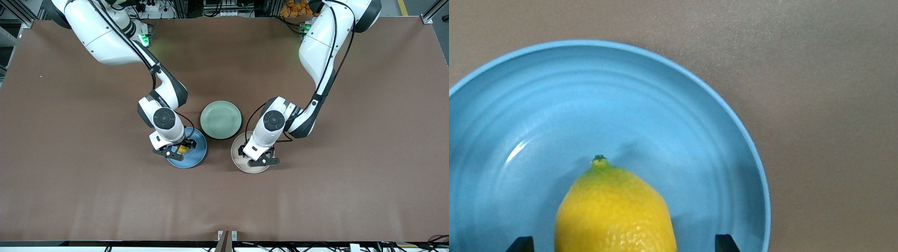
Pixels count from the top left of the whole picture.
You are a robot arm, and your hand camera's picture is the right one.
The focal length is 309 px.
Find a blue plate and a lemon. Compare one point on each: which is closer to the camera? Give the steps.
Blue plate: at (548, 126), depth ≈ 16.5 cm
Lemon: at (616, 246), depth ≈ 12.4 cm
Compare the depths: 12.4 < 16.5
Answer: lemon
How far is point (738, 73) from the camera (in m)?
0.18
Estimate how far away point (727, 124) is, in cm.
16.0
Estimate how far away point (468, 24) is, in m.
0.17
